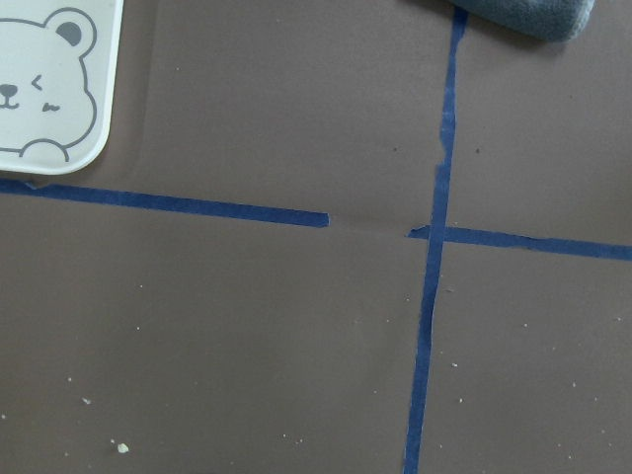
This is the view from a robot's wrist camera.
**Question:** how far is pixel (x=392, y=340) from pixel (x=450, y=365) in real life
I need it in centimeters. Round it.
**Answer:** 4

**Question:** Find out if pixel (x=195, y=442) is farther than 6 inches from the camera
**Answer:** yes

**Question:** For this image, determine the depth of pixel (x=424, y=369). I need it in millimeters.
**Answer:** 301

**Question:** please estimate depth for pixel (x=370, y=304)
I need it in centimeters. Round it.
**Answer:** 30

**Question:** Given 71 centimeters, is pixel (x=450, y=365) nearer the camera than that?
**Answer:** yes

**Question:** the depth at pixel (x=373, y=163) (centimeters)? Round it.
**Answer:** 30

